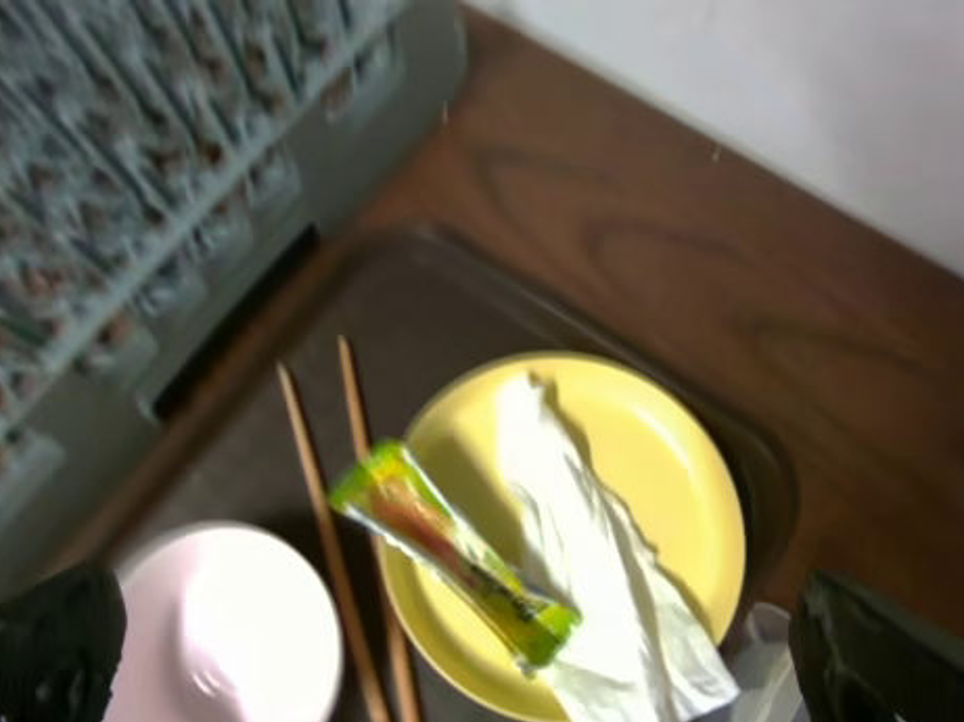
Looking at this photo directly, which side of the picture is the plate seen at x=651, y=450 on, left or right? Answer: right
To get rid of the part of the plate seen at x=651, y=450 with a single half-width crop, which side should I cut away, right or left? Answer: right
Compared with the right side of the image, does the left side show less or more of the napkin seen at x=636, y=677? Answer: less
